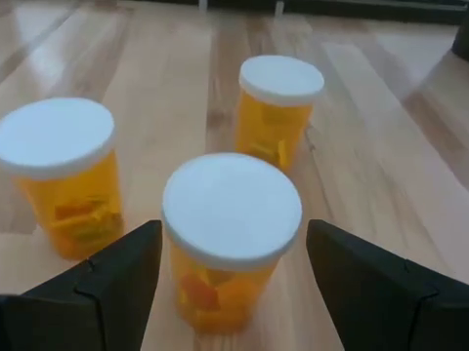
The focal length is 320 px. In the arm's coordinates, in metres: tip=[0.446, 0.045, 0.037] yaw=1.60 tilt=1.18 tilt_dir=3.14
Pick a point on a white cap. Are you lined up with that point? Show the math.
White cap: at (231, 198)
Where the gripper would land if it went straight down: (235, 231)
Offset right in the picture ≈ -0.004 m
Offset up in the picture ≈ 0.003 m
Picture right, in the arm's axes = (cos(yaw), sin(yaw)) = (cos(1.60), sin(1.60)) = (-0.029, 1.000)
Picture up, in the arm's axes = (-sin(yaw), cos(yaw)) = (-1.000, -0.029)
Move = offset right × picture right + offset up × picture up = -0.004 × (-0.029, 1.000) + 0.003 × (-1.000, -0.029) = (-0.003, -0.004) m
Target = tip + move = (0.446, 0.045) + (-0.003, -0.004) = (0.443, 0.041) m
Distance to move = √((-0.003)² + (-0.004)²) = 0.005 m
Lined up (within 0.02 m)? 0.005 < 0.02, so yes
